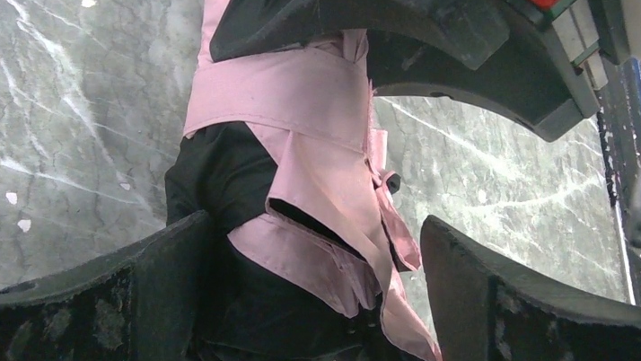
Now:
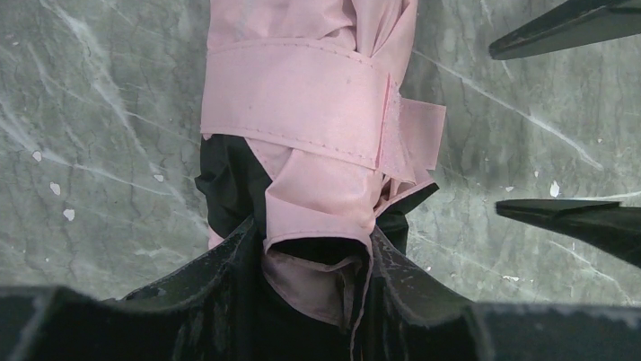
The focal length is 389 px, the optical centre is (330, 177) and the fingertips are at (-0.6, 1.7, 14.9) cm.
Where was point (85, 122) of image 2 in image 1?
[52, 132]
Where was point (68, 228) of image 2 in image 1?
[22, 240]
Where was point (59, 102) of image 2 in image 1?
[26, 113]
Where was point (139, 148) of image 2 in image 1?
[106, 157]
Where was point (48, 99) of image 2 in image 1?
[14, 109]
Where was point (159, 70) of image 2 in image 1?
[129, 87]
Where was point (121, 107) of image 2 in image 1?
[90, 119]
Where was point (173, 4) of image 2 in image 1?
[144, 35]
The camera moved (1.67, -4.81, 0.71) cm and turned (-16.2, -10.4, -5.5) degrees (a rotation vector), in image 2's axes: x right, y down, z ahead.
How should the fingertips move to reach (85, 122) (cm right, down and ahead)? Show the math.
Same point in image 1: (52, 132)
Lens distortion: small
Corrected for the turn = (52, 132) rotated by (16.2, 10.4, 5.5) degrees = (141, 1)
Parallax in y = 1 − 122 = -121 px
Pixels from centre = 1 − 177 = -176 px
Depth = (focal length × move down − pixels from centre × move ahead) ÷ parallax = (389 × (-4.81) − (-176) × 0.71) ÷ (-121) = (-1871.09 − (-124.96)) ÷ (-121) = -1746.13 ÷ (-121) = 14.4 cm
Right of the camera = (x − centre x) × depth ÷ focal length = (85 − 330) × 14.4 ÷ 389 = -9.1 cm
Down from the camera = (y − centre y) × depth ÷ focal length = (122 − 177) × 14.4 ÷ 389 = -2.0 cm
From the fingertips = (right, down, depth) − fingertips = (-9.1, -2.0, 14.4) − (-0.6, 1.7, 14.9) = (-8.5, -3.7, -0.5) cm
If I closed now, would that point be between the fingertips? no
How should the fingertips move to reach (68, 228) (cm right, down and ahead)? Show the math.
Same point in image 1: (22, 240)
Lens distortion: small
Corrected for the turn = (22, 240) rotated by (16.2, 10.4, 5.5) degrees = (123, 105)
Parallax in y = 105 − 228 = -123 px
Pixels from centre = 105 − 177 = -72 px
Depth = (focal length × move down − pixels from centre × move ahead) ÷ parallax = (389 × (-4.81) − (-72) × 0.71) ÷ (-123) = (-1871.09 − (-51.12)) ÷ (-123) = -1819.97 ÷ (-123) = 14.8 cm
Right of the camera = (x − centre x) × depth ÷ focal length = (68 − 330) × 14.8 ÷ 389 = -10.0 cm
Down from the camera = (y − centre y) × depth ÷ focal length = (228 − 177) × 14.8 ÷ 389 = 1.9 cm
From the fingertips = (right, down, depth) − fingertips = (-10.0, 1.9, 14.8) − (-0.6, 1.7, 14.9) = (-9.4, 0.2, -0.1) cm
If I closed now, would that point be between the fingertips? no
